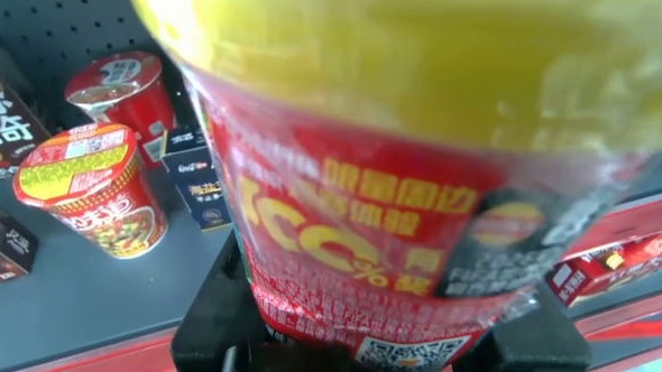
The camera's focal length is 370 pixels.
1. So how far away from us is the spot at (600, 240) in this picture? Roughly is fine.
About 14 inches.
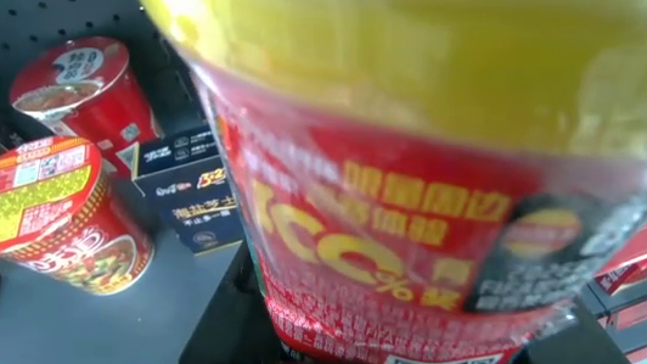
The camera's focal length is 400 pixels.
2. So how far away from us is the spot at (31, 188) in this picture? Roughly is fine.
About 11 inches.
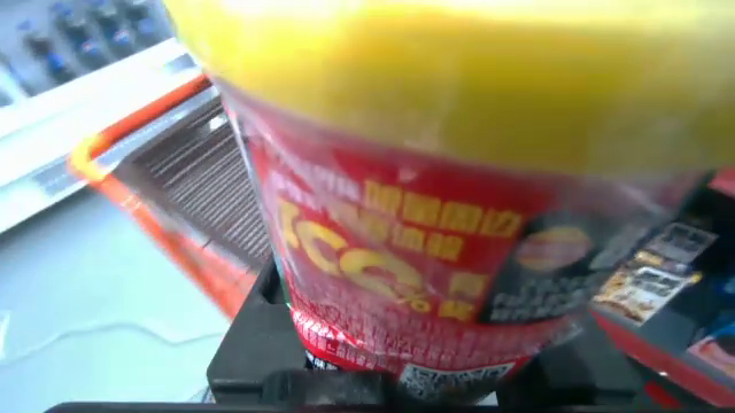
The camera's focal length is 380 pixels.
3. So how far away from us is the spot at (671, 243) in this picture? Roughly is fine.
About 28 inches.
